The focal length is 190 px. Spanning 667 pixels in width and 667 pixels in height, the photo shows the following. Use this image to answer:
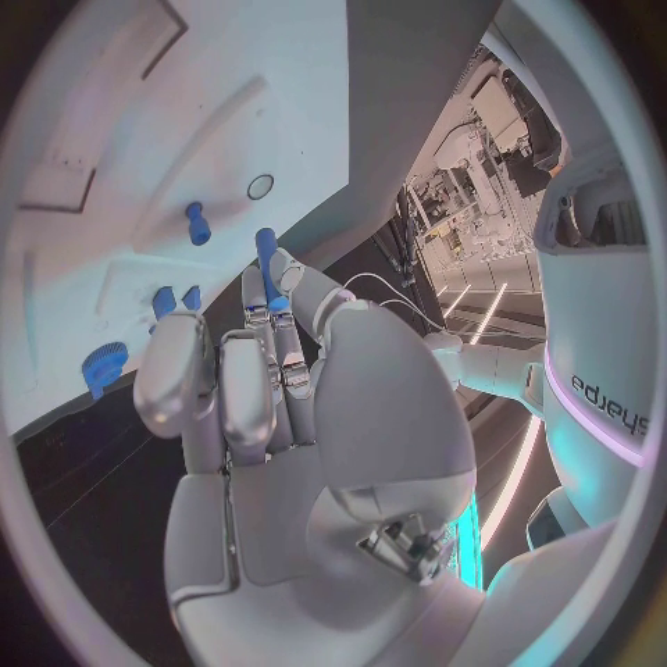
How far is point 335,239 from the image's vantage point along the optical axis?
15.92 inches

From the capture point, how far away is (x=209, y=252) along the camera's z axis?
0.472ft

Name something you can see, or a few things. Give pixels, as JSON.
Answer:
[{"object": "blue peg", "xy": [264, 266]}]

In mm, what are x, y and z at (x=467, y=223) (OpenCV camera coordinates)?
(2424, -1510, 2472)

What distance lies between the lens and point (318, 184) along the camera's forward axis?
171 millimetres

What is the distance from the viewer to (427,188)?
277.8cm

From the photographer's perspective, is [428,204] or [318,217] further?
[428,204]

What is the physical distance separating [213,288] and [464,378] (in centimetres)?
51.9

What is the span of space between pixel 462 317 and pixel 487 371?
4.243 metres

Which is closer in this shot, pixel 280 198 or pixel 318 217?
pixel 280 198

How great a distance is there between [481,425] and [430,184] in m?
3.704

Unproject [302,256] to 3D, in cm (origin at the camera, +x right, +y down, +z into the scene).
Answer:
(-4.9, -12.3, 36.4)

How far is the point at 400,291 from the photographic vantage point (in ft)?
2.192

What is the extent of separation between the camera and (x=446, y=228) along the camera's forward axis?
2474mm

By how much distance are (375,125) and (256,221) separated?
0.446 feet

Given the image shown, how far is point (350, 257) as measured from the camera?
0.640 metres

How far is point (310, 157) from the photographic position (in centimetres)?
12.9
